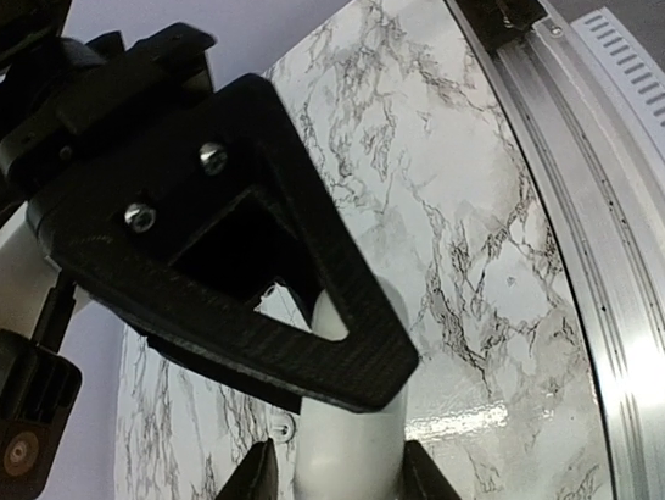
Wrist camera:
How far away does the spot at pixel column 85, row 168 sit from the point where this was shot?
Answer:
about 8 cm
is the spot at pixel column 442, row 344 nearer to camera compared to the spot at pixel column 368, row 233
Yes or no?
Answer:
yes
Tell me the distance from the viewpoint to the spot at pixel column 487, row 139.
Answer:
about 30 cm
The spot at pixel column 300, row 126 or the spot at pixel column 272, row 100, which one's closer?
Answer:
the spot at pixel column 272, row 100
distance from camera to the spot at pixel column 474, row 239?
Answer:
about 28 cm
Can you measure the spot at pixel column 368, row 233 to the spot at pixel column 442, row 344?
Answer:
about 12 cm
